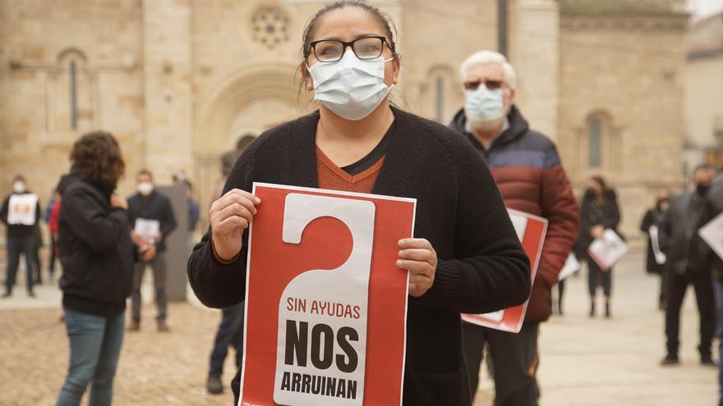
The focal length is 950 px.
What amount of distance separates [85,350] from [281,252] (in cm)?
307

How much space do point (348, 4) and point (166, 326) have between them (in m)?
9.93

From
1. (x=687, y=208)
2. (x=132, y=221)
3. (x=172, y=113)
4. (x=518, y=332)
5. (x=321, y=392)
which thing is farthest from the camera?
(x=172, y=113)

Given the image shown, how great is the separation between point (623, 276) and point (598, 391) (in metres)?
14.0

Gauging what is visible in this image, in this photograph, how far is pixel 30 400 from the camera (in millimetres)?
7766

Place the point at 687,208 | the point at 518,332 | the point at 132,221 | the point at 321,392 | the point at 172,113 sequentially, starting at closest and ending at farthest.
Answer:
the point at 321,392 → the point at 518,332 → the point at 687,208 → the point at 132,221 → the point at 172,113

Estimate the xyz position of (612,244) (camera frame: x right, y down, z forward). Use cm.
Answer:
(362, 60, 1375)

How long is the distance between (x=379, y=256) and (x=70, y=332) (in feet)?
10.9

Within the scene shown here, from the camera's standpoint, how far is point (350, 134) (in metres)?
2.86

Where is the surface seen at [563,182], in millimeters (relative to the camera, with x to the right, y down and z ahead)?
(1104, -112, 5223)

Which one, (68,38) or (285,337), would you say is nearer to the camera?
(285,337)

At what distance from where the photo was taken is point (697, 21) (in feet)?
224

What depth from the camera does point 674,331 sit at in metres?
9.43

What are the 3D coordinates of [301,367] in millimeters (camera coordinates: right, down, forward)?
(-173, 473, 2734)

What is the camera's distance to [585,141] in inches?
1319

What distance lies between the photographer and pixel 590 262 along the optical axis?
14.0 meters

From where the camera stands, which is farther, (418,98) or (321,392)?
(418,98)

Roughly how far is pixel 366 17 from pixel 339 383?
3.53ft

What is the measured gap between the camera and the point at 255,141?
9.70 feet

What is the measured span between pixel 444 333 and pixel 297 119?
2.65 feet

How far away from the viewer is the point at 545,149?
5.18 metres

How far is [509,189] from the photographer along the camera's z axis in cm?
508

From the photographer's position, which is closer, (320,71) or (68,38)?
(320,71)
